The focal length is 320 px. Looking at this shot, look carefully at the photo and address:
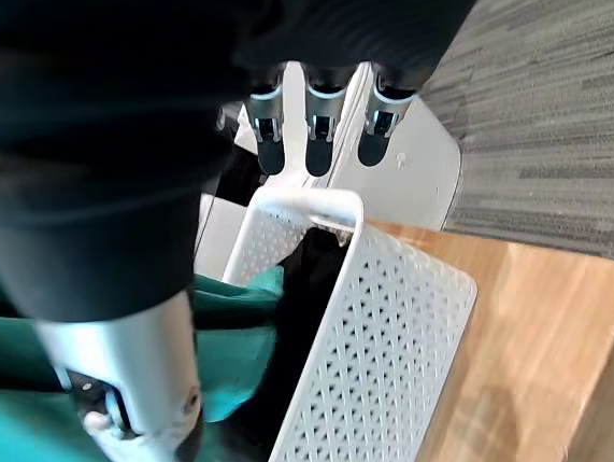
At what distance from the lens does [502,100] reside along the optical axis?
1.04 meters

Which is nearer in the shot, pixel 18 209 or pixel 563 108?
pixel 18 209

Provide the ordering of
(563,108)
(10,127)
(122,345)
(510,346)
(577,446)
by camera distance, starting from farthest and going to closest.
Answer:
(563,108)
(510,346)
(577,446)
(122,345)
(10,127)

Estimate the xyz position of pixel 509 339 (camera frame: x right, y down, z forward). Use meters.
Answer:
(0.167, 0.090, 0.266)

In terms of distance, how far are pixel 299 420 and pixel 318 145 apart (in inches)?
7.27

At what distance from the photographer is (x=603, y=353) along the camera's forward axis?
0.21 metres

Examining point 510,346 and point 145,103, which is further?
point 510,346

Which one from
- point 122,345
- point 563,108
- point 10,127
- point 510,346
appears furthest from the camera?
point 563,108

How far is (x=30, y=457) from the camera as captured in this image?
12.5 centimetres

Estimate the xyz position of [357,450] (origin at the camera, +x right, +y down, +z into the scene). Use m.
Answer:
(0.042, 0.181, 0.258)

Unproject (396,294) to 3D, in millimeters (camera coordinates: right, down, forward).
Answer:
(71, 51, 258)

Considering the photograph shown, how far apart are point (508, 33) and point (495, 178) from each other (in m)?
0.53

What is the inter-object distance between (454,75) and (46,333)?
1482mm

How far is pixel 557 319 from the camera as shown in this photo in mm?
239

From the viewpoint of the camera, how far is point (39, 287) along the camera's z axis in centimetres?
5.3

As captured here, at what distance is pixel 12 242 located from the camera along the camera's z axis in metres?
0.05

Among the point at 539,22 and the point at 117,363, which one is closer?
the point at 117,363

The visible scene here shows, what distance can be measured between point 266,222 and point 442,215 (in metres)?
0.76

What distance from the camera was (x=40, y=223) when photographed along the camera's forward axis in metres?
0.05

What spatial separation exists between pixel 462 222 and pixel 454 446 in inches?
32.92

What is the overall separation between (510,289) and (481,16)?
54.01 inches

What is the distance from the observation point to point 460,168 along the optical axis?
3.573 ft

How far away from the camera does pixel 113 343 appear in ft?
0.20
